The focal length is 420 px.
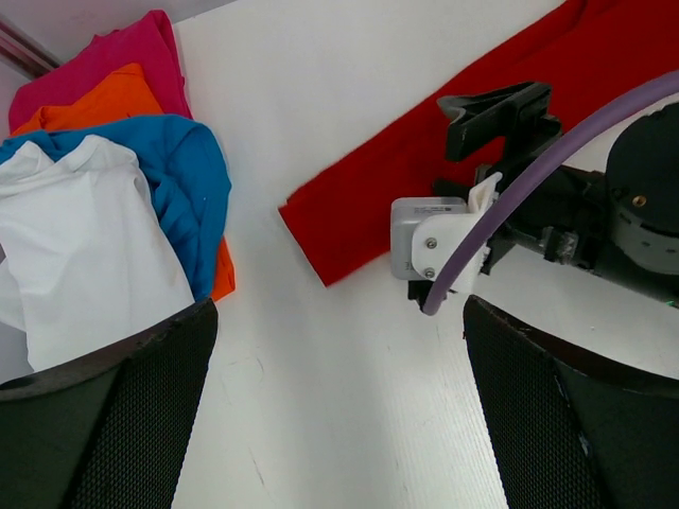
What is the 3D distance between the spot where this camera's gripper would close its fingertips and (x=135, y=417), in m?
0.075

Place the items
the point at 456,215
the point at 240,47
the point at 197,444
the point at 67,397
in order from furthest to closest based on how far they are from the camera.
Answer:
the point at 240,47, the point at 197,444, the point at 456,215, the point at 67,397

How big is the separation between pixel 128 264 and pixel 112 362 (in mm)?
273

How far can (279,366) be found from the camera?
383mm

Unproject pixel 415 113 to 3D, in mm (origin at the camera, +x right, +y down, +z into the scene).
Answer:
(70, -139, 401)

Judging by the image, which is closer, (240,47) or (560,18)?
(560,18)

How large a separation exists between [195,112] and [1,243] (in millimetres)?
217

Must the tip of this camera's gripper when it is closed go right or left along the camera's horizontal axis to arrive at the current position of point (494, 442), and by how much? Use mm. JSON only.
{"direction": "right", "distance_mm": 47}

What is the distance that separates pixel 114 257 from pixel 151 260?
42 millimetres

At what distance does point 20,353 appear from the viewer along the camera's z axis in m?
0.374

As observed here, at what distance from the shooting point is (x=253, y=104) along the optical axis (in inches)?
17.15

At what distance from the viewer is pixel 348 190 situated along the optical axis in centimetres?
39.7

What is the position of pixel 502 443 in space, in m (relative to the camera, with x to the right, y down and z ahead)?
(0.045, 0.052, 0.116)

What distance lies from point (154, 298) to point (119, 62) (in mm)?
266

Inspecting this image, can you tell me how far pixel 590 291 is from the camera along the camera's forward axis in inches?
13.76

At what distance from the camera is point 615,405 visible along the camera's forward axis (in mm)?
68

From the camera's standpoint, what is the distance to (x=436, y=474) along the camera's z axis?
34.6cm

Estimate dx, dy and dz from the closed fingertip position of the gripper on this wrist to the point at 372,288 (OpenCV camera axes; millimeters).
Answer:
(29, 11, 232)

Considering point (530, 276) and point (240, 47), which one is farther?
point (240, 47)

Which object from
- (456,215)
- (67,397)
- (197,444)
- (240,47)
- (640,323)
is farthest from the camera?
(240,47)

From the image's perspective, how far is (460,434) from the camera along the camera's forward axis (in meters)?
0.348

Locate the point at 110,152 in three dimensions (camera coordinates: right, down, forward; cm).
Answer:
(-20.4, -9.3, 36.1)

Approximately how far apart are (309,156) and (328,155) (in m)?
0.019

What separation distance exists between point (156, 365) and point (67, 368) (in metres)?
0.020

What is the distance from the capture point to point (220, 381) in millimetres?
390

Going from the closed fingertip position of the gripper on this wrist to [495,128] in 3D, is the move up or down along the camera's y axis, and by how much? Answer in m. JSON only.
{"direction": "up", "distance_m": 0.096}

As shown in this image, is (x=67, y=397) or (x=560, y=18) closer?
(x=67, y=397)
